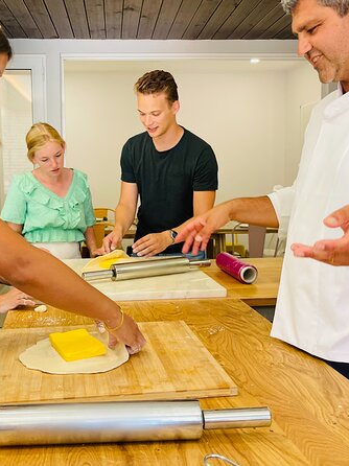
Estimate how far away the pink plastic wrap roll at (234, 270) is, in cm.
202.3
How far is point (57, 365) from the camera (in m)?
1.112
